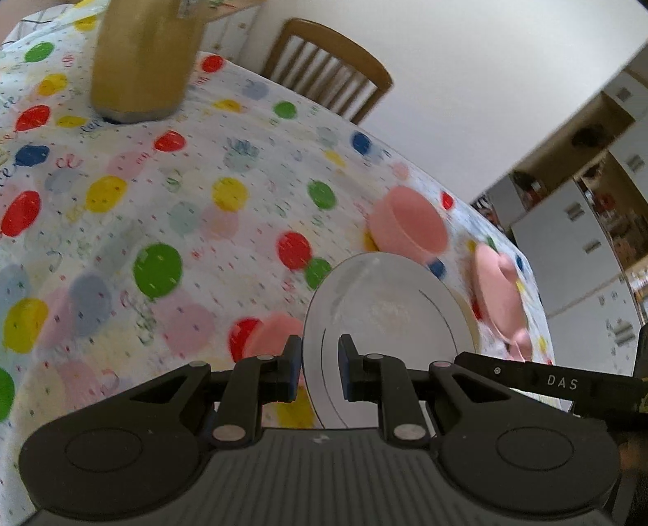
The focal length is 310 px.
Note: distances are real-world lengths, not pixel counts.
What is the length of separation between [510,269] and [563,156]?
2.872 meters

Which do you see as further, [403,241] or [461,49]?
[461,49]

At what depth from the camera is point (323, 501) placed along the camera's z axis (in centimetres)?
4.0

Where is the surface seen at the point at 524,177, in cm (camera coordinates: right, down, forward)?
(203.1, -87.4, 256.0)

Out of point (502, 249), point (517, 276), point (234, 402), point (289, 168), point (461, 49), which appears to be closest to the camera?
point (234, 402)

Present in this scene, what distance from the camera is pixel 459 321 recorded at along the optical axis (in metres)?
0.229

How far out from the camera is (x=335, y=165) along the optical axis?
0.445 m

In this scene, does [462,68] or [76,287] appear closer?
[76,287]

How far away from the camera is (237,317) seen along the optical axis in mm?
258

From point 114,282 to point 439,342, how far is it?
10.37 inches

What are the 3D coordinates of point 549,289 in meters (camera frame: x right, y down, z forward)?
(1.769, 0.201, 1.927)

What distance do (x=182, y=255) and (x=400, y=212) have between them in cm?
29.3

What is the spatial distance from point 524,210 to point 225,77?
9.390 feet

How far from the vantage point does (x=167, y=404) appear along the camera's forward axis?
0.213ft

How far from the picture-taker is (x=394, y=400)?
73 millimetres

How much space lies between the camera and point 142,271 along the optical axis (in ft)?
0.760

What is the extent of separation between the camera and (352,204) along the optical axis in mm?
417

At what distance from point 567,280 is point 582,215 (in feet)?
1.814

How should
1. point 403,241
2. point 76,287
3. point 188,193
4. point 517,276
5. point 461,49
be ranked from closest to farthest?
point 76,287
point 188,193
point 403,241
point 517,276
point 461,49

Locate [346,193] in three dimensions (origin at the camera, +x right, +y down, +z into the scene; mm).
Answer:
(31, -97, 422)

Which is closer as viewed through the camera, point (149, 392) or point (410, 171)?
point (149, 392)

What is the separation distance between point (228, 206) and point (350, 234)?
0.505 ft

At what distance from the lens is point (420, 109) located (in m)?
1.102
